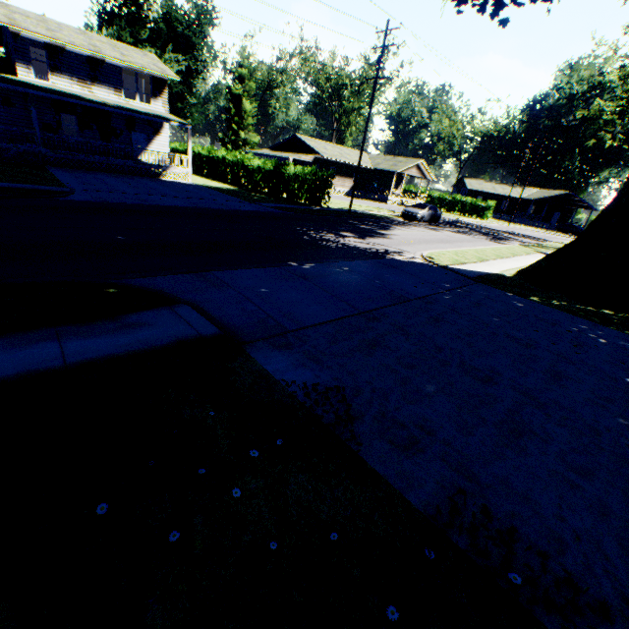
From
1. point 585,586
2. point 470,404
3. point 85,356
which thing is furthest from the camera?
point 470,404

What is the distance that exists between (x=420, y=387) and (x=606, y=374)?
14.9ft

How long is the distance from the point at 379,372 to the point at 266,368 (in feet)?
5.91

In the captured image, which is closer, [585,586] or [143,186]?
[585,586]

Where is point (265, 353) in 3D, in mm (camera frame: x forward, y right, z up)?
(5012, -775, -619)

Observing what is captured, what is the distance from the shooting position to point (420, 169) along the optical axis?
48.0 metres

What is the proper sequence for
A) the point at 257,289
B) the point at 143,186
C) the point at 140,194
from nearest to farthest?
the point at 257,289
the point at 140,194
the point at 143,186

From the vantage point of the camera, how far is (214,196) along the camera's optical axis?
21859mm

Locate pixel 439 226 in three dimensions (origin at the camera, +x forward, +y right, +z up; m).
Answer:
(28.88, 11.50, 8.08)

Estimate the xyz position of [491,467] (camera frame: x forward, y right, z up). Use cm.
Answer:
(364, 205, -177)

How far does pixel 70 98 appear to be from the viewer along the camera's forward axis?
20.8m

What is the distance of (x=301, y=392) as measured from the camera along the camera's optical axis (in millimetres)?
4281

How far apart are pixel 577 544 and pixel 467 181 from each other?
72.0 metres

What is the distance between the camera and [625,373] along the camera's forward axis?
6.55 meters

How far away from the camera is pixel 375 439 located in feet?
12.2

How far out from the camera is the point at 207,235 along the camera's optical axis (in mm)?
11305

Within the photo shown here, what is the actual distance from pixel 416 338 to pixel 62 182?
19.8 meters

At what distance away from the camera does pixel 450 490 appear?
10.7ft

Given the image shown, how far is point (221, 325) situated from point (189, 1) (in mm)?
71493

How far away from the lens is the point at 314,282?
8320 mm

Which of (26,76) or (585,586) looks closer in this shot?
(585,586)

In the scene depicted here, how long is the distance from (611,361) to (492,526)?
21.3 feet

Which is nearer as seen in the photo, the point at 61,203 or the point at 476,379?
the point at 476,379
